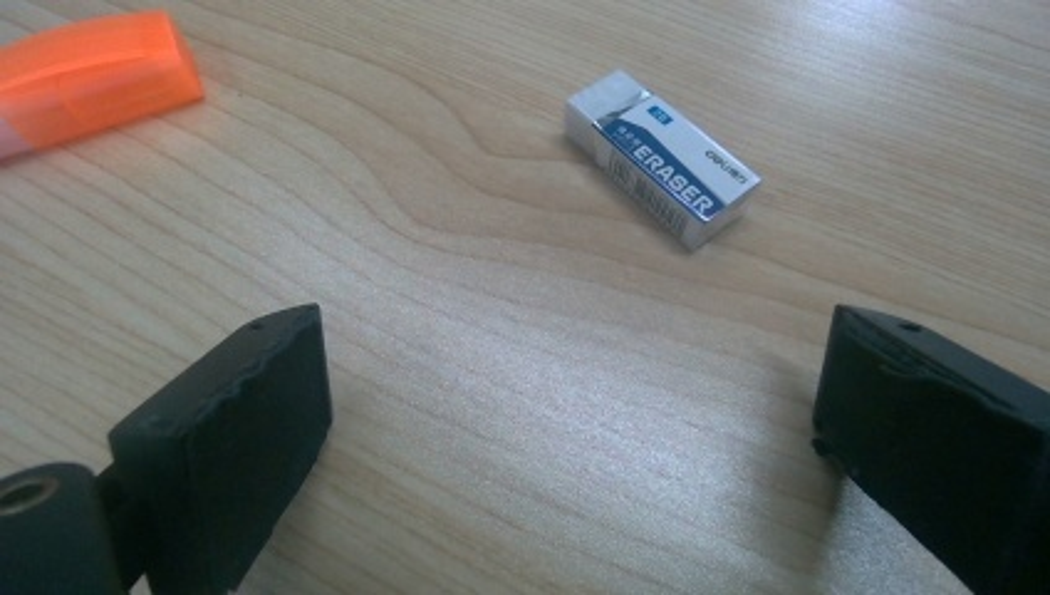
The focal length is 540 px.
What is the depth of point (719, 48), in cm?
14.5
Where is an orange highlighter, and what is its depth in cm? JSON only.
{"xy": [100, 73], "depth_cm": 12.3}
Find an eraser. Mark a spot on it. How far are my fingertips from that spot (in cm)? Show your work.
Where the fingertips would meet: pixel (566, 328), depth ≈ 11.2 cm
Eraser: pixel (672, 167), depth ≈ 11.2 cm
Ahead = object depth - fingertip depth = 11.2 - 11.2 = 0.0 cm
Right of the fingertips ≈ 2.2 cm
Down from the fingertips ≈ -3.4 cm
Distance = √(ahead² + right² + down²) = √(0.0² + 2.2² + (-3.4)²) = 4.0 cm
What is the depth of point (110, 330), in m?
0.107
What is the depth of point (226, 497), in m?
0.061
